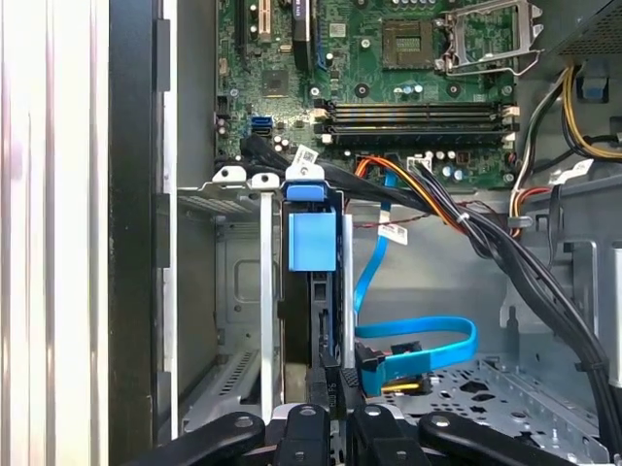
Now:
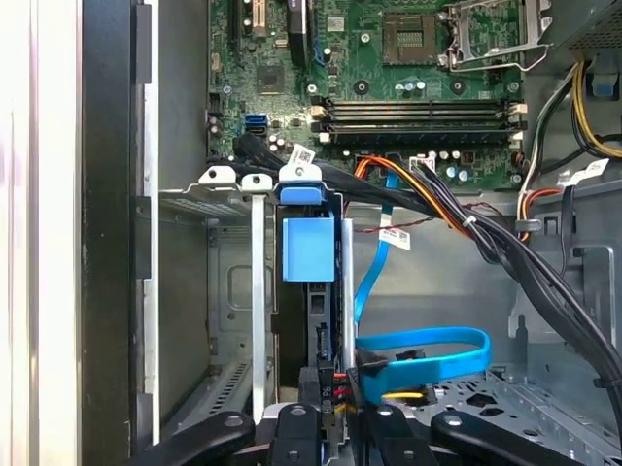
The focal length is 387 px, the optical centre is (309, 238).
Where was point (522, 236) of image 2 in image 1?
[514, 232]
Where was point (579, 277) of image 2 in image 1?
[569, 271]
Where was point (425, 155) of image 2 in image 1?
[422, 155]
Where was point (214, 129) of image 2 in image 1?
[222, 130]
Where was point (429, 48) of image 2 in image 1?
[426, 52]
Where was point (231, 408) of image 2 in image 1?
[240, 392]
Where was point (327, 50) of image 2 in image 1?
[329, 55]
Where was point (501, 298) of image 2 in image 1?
[494, 292]
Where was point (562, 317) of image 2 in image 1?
[547, 308]
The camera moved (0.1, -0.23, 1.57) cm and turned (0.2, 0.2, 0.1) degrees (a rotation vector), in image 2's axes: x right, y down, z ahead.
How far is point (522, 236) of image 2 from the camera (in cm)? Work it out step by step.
Match in image 1: (514, 232)
Lens distortion: small
Corrected for the turn = (514, 232) rotated by (-0.2, -0.2, -0.1) degrees = (512, 233)
Shift in x = 512 - 522 = -10 px
Pixels from centre = 512 - 309 = 203 px
Depth = (focal length * move right - pixels from centre * move ahead) / shift = (387 * 0.1 - 203 * 1.57) / (-10) = (38.7 - 318.71) / (-10) = -280.01 / (-10) = 28.0 cm
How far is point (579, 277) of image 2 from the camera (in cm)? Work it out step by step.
Match in image 1: (569, 271)
Lens distortion: small
Corrected for the turn = (569, 271) rotated by (-0.2, -0.2, -0.1) degrees = (567, 272)
Shift in x = 567 - 579 = -12 px
Pixels from centre = 567 - 309 = 258 px
Depth = (focal length * move right - pixels from centre * move ahead) / shift = (387 * 0.1 - 258 * 1.57) / (-12) = (38.7 - 405.06) / (-12) = -366.36 / (-12) = 30.5 cm
